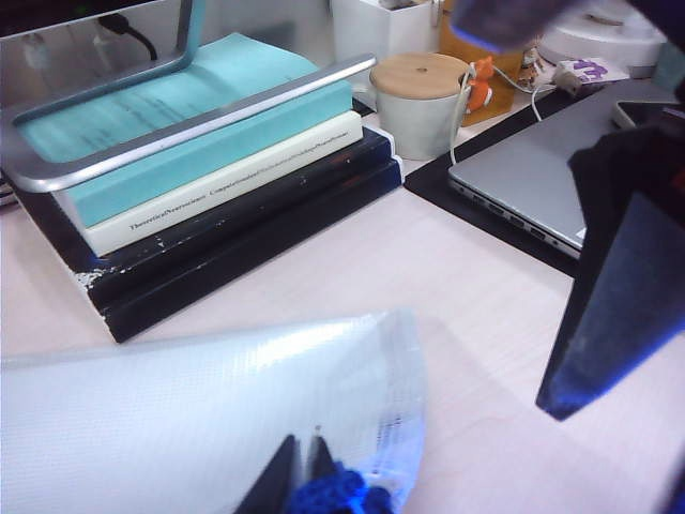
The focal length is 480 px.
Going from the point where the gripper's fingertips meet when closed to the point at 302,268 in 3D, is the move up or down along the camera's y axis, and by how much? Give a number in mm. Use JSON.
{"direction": "up", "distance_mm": 30}

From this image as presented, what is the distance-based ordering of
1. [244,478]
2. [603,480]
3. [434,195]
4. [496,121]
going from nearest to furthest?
[244,478] < [603,480] < [434,195] < [496,121]

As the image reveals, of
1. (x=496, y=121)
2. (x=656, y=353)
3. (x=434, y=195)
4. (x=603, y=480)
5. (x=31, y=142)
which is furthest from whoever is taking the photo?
(x=496, y=121)

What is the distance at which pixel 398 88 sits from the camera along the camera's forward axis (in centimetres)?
47.0

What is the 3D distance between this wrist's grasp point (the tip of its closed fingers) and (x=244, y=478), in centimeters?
15.9

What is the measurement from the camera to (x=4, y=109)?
1.309ft

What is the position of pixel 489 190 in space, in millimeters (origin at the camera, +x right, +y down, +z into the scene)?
(122, -60, 429)

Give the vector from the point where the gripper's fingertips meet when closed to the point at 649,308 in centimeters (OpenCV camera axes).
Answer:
(9.7, -2.3, 4.9)

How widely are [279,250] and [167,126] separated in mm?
129

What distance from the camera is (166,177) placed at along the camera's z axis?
0.356m

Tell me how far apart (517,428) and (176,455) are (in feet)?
0.627

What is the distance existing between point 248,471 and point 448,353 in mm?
155

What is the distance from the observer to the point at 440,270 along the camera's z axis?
39.3cm

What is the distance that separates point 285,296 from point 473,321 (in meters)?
0.143

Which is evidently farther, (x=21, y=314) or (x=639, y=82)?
(x=639, y=82)

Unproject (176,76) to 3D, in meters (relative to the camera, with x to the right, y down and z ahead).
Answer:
(-0.163, -0.168, 0.452)

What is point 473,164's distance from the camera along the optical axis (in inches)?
18.13

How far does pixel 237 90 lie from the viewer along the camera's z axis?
1.401ft

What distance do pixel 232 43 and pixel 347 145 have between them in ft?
0.600

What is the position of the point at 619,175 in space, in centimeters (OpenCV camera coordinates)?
(8.0, -2.5, 14.6)

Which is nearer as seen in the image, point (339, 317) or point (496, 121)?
point (339, 317)

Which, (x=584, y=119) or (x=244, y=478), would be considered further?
(x=584, y=119)

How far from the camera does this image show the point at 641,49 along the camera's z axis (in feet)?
2.057

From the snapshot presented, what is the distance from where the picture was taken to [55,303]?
0.379m

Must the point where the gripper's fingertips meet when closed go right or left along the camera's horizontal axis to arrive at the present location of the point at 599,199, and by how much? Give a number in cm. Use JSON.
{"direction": "right", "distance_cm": 8.6}

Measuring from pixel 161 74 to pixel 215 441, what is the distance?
356 millimetres

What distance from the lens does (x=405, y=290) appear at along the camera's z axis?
37.8 cm
